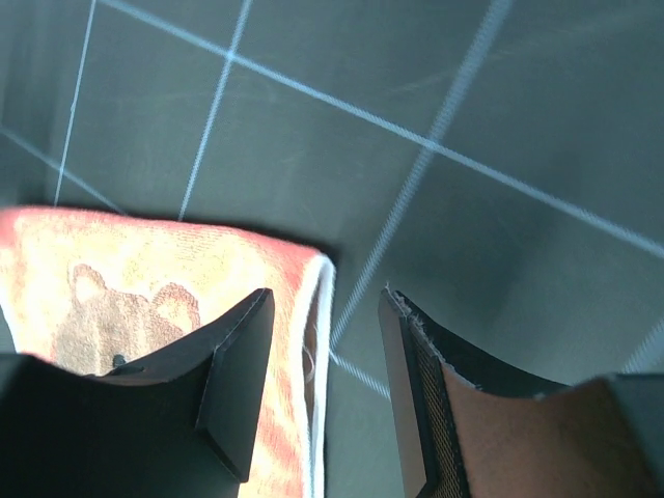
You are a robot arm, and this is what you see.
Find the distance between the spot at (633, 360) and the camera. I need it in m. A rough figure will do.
Roughly 0.14 m.
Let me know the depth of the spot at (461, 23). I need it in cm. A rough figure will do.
Roughly 15 cm from the viewpoint.
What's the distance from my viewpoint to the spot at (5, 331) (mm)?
323 mm, roughly.
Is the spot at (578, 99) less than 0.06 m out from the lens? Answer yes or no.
no
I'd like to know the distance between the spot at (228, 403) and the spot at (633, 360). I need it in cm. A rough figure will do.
Estimated: 14 cm.
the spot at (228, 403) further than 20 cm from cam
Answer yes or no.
no
